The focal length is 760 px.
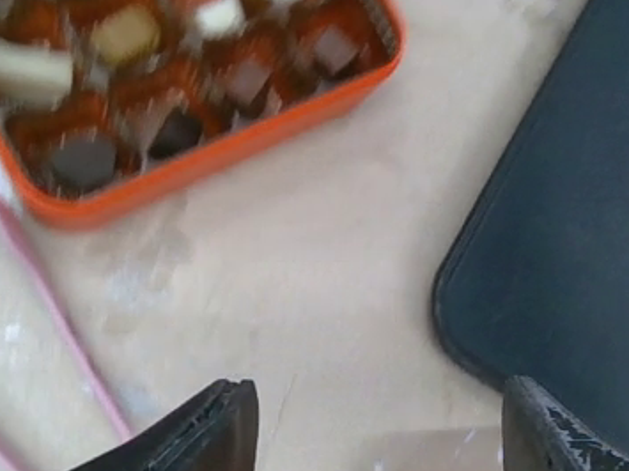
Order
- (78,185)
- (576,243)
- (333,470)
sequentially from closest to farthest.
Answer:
(78,185)
(333,470)
(576,243)

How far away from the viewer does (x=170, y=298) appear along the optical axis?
0.370m

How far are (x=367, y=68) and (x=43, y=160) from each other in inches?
6.01

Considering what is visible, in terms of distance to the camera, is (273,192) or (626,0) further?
(626,0)

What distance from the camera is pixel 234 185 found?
1.267ft

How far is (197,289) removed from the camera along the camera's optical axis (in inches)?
14.73

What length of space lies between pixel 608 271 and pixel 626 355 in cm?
5.1

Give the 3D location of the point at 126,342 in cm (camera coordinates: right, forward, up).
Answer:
(-8.4, 36.1, -5.0)

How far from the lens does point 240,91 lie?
0.353 metres

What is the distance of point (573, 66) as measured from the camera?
0.453 meters

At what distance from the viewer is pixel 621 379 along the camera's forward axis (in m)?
0.430

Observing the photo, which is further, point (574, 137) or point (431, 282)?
point (574, 137)

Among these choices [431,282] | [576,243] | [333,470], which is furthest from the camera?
[576,243]

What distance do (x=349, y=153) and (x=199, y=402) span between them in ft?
0.948

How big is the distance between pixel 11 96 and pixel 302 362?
6.89 inches

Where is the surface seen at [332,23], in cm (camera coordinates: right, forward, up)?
(1.0, 37.7, 10.3)

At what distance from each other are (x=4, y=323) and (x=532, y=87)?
307 mm

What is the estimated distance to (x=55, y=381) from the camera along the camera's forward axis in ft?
1.152

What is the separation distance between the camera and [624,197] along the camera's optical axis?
1.475 feet

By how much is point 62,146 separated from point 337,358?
0.162 m

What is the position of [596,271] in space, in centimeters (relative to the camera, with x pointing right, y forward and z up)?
(16.8, 43.6, -2.2)

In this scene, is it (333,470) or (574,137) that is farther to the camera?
(574,137)

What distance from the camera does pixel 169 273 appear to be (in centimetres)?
37.1
